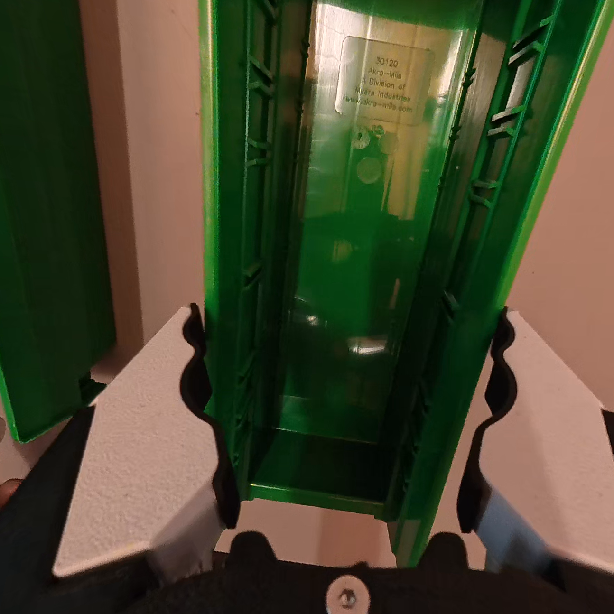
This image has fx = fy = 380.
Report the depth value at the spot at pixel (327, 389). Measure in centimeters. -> I'd say 22.9 centimeters.
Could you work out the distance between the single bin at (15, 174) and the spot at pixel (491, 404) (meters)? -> 0.218 meters or so.
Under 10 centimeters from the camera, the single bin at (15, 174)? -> no
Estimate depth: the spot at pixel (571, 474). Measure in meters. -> Approximately 0.063 meters.
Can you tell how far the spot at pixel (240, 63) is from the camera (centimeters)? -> Somewhere near 12.9 centimeters.
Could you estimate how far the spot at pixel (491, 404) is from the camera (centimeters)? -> Close to 9.9 centimeters.
